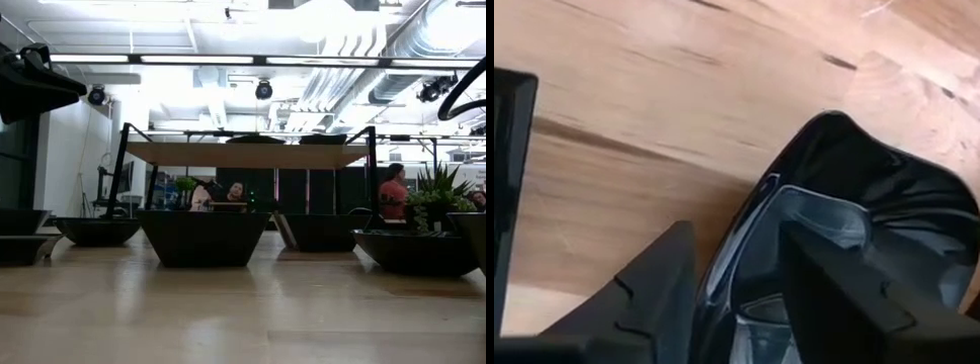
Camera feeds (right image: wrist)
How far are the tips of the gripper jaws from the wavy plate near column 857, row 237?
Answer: It's 0.037 m.
